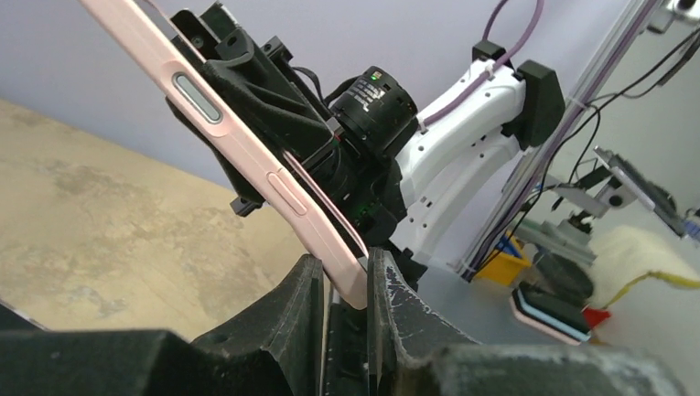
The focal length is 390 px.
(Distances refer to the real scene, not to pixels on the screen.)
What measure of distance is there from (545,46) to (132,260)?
72.2 cm

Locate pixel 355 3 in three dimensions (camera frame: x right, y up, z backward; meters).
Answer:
(0.010, 0.323, -0.647)

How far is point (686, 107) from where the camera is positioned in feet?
7.313

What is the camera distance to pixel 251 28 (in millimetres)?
669

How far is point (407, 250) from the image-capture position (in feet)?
1.575

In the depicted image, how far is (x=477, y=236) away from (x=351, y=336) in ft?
1.316

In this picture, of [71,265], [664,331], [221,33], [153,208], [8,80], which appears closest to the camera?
[221,33]

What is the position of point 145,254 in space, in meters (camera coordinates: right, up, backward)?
(-0.264, -0.073, -0.520)

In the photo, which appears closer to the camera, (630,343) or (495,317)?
(495,317)

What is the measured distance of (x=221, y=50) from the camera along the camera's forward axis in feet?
0.782

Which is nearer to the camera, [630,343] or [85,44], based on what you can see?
[85,44]

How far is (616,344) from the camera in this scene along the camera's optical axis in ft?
8.183

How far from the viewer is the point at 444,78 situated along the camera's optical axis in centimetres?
69.2

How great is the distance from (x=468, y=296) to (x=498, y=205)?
193 mm

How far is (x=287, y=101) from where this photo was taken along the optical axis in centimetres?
20.6

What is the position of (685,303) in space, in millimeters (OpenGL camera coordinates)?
(1994, -625, -2212)

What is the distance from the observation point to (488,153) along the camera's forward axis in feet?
1.512

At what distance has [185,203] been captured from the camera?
25.76 inches

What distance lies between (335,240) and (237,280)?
0.450 metres

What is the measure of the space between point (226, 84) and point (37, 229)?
1.548 ft

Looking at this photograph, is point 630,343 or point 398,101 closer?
point 398,101

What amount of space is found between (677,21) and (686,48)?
16.8 centimetres

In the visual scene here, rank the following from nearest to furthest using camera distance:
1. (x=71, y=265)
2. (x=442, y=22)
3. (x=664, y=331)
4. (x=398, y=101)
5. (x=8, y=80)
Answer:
(x=398, y=101), (x=71, y=265), (x=442, y=22), (x=8, y=80), (x=664, y=331)
